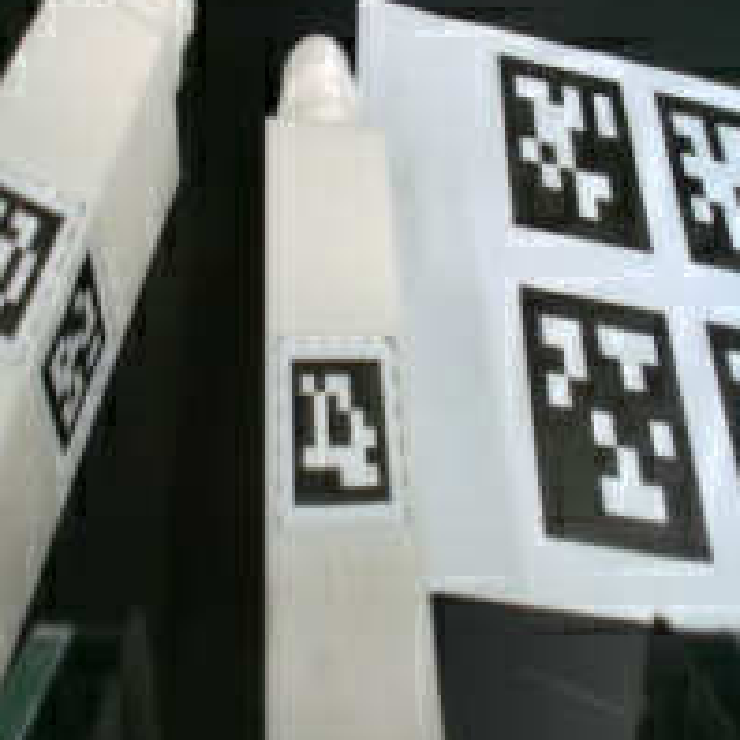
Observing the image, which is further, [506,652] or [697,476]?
[697,476]

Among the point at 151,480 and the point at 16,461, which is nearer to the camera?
the point at 16,461

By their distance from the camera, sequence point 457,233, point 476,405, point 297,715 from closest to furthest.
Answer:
point 297,715
point 476,405
point 457,233

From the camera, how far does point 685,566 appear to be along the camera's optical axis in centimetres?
15.9

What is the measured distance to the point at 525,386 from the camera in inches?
6.72

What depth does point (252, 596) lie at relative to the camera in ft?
0.454

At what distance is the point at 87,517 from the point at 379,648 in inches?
2.98

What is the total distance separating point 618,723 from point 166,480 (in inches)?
4.47

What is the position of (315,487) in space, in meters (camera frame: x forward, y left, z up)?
(0.116, 0.011, -0.013)

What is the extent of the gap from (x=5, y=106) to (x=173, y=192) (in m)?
0.047

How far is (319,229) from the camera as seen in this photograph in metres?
0.138

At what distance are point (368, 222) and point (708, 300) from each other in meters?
0.123

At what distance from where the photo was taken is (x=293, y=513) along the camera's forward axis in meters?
0.114

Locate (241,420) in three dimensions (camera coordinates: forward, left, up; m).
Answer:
(0.154, 0.034, -0.007)

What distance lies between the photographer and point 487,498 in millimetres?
156

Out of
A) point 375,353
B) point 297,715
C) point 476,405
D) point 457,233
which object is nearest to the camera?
point 297,715

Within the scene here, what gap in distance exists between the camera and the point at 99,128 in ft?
0.456

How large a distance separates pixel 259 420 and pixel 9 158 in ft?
0.218

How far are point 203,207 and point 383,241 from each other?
0.065 metres

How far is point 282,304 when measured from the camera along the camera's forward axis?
0.130 metres

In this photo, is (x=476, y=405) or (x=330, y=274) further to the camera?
(x=476, y=405)

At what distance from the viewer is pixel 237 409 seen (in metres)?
0.155

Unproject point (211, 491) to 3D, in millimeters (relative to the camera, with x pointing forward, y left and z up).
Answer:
(146, 39, -17)
